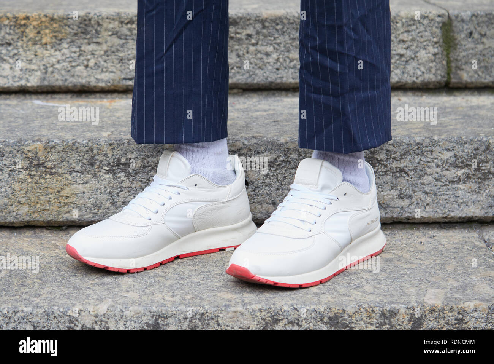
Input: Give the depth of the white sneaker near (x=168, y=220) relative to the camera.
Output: Roughly 0.979 meters.
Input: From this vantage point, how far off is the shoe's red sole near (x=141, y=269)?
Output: Roughly 0.963 meters.
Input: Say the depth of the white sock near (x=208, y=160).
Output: Roughly 1.010 meters.
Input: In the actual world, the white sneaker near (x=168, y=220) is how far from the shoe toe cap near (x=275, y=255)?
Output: Roughly 0.175 meters.
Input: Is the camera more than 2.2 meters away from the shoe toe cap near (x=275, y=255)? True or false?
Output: False.
